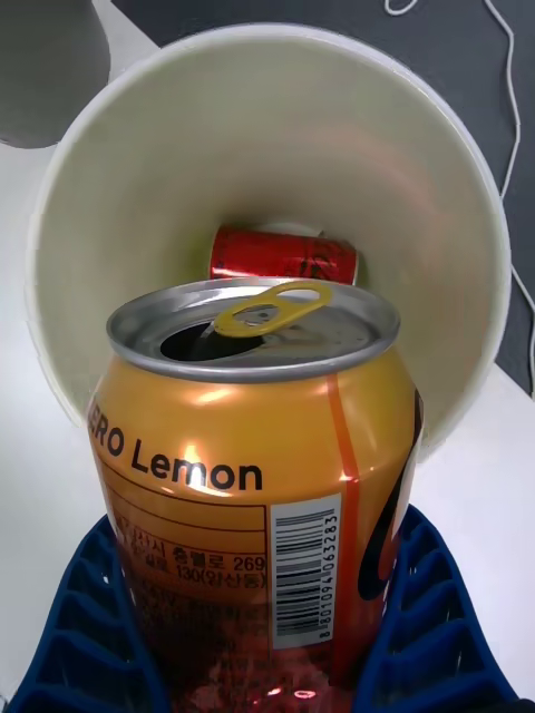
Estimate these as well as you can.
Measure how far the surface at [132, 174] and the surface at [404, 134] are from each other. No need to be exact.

13 centimetres

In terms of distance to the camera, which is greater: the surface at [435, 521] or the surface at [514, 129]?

The surface at [514, 129]

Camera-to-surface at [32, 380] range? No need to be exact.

43 centimetres

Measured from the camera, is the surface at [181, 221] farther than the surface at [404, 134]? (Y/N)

Y

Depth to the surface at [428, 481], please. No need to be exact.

44 centimetres

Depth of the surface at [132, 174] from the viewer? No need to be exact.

22 centimetres

